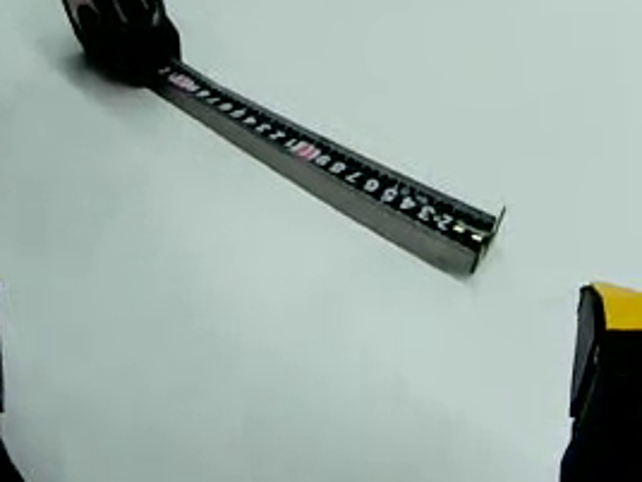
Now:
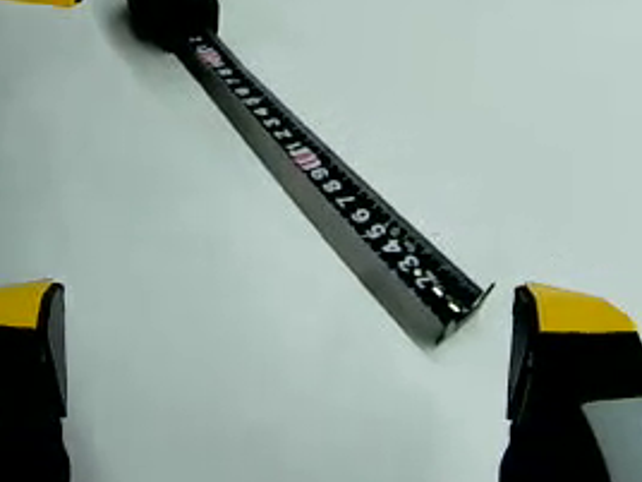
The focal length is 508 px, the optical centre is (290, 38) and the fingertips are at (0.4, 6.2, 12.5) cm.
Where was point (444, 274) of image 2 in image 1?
[459, 213]
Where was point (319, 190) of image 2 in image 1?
[329, 174]
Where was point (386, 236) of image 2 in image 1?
[399, 196]
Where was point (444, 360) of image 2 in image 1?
[478, 285]
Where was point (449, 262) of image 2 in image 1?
[459, 202]
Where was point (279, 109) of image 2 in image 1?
[265, 114]
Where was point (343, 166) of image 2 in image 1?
[341, 148]
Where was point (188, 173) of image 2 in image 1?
[184, 191]
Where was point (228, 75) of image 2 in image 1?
[207, 96]
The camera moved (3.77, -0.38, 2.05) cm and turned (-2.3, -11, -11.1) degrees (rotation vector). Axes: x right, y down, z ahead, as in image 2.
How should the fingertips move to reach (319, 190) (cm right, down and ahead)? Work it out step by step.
Same point in image 1: (329, 174)
Lens distortion: small
Without the rotation = (329, 174) rotated by (2.3, 11, 11.1) degrees = (402, 171)
Disparity in x = 402 - 319 = 83 px
Pixels from centre = 402 - 290 = 112 px
Depth = (focal length * move right - pixels from centre * move ahead) / disparity = (508 * 3.77 - 112 * 2.05) / 83 = (1915.16 - 229.6) / 83 = 1685.56 / 83 = 20.3 cm
Right of the camera ≈ 1.2 cm
Down from the camera ≈ 6.3 cm
Offset = (right, down, depth) - fingertips = (1.2, 6.3, 20.3) - (0.4, 6.2, 12.5) = (0.8, 0.1, 7.8) cm
Between the fingers? no
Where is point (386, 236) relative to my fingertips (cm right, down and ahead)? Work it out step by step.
Same point in image 1: (399, 196)
Lens distortion: noticeable, but triangulation still works here
Without the rotation = (399, 196) rotated by (2.3, 11, 11.1) degrees = (471, 210)
Disparity in x = 471 - 386 = 85 px
Pixels from centre = 471 - 290 = 181 px
Depth = (focal length * move right - pixels from centre * move ahead) / disparity = (508 * 3.77 - 181 * 2.05) / 85 = (1915.16 - 371.05) / 85 = 1544.11 / 85 = 18.2 cm
Right of the camera ≈ 3.7 cm
Down from the camera ≈ 7.6 cm
Offset = (right, down, depth) - fingertips = (3.7, 7.6, 18.2) - (0.4, 6.2, 12.5) = (3.3, 1.4, 5.7) cm
Between the fingers? no
